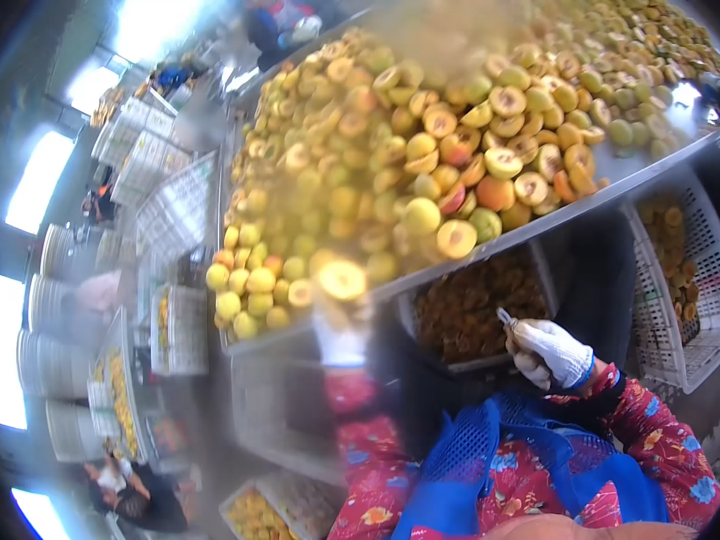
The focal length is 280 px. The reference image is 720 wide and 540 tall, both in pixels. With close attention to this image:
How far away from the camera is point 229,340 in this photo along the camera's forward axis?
656 mm

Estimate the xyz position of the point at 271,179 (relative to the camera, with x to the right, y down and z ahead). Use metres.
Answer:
(-0.252, -0.254, 0.722)

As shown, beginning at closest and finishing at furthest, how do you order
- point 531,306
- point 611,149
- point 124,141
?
point 611,149, point 531,306, point 124,141

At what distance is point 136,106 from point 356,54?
2151 mm

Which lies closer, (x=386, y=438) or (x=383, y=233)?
(x=386, y=438)

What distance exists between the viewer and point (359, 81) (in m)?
0.493

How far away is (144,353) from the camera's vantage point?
1.516 meters

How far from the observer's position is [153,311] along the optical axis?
142.0 cm

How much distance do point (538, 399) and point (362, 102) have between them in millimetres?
631

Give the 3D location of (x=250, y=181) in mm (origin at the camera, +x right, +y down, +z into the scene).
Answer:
(-349, -281, 797)

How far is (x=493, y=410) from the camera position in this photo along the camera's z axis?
0.301 m

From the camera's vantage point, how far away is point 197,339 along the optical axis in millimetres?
1389

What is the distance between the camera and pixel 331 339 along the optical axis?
37.5 cm

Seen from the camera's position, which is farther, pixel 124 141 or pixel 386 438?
pixel 124 141

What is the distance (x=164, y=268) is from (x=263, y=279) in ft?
5.225

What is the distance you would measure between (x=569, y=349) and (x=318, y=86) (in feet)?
2.562

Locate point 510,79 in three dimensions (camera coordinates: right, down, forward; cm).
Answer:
(27.7, -35.8, 36.6)

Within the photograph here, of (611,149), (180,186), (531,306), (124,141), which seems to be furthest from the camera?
(124,141)

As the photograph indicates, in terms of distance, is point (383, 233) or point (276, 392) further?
point (276, 392)

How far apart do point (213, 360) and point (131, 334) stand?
34.41 inches

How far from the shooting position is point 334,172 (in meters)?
0.572

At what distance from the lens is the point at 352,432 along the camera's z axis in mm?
353

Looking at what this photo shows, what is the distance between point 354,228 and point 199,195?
77.8cm
